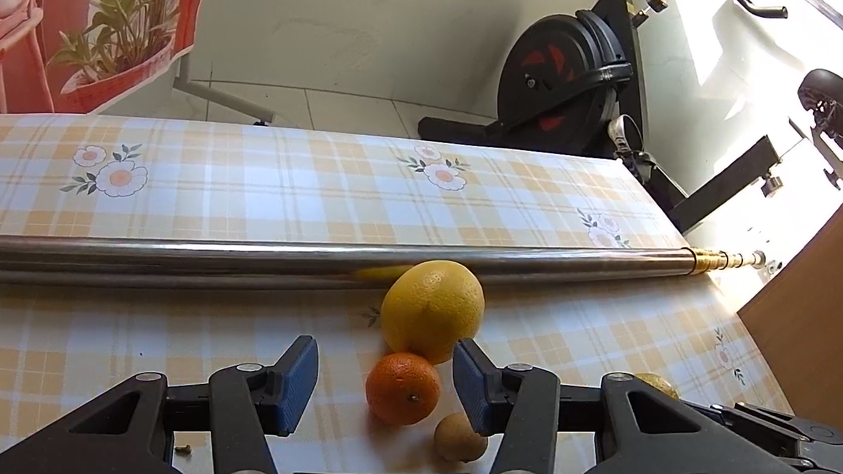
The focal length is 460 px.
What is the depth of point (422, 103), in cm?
153.5
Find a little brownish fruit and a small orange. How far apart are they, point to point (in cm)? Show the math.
Little brownish fruit: pixel (458, 437), depth ≈ 21.3 cm
Small orange: pixel (402, 387), depth ≈ 21.4 cm
Gap in the image plane ≈ 3.9 cm
Depth gap = 21.4 − 21.3 = 0.1 cm
Straight-line distance = √(gap in the image plane² + depth gap²) = √(3.9² + 0.1²) = 3.9 cm
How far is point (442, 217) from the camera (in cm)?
36.2
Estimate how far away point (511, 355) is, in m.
0.29
